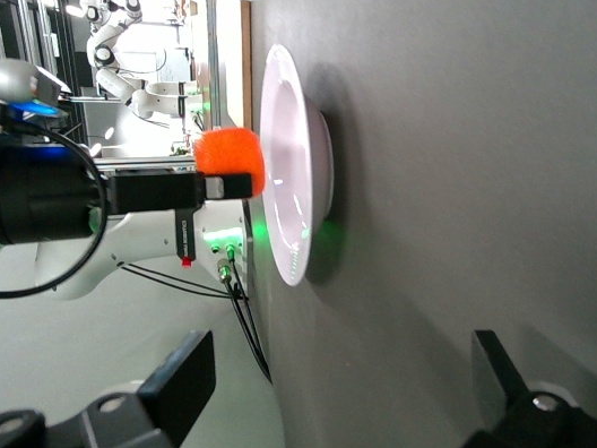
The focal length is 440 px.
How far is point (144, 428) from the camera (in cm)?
9.6
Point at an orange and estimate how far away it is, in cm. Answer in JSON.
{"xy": [230, 161], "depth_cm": 36.3}
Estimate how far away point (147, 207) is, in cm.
32.3
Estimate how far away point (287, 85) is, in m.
0.399
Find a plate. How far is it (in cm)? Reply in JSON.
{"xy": [294, 178], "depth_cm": 43.6}
